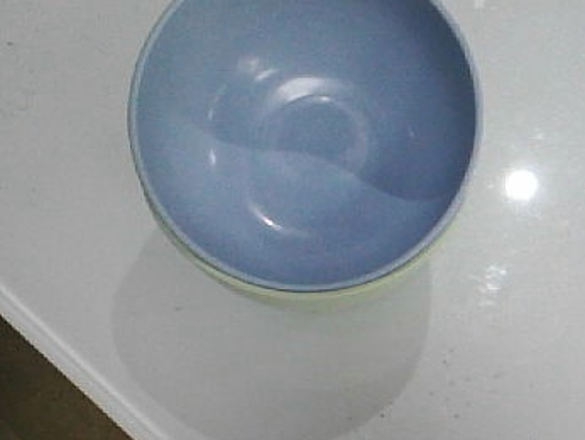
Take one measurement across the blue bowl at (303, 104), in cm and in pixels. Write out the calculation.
True span ≈ 13.2 cm
Edge pixels: (131, 126), (475, 126)
Span in pixels = 475 - 131 = 344 px
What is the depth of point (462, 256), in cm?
38.5
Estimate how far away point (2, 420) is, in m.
1.079
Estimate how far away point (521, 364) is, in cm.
36.8
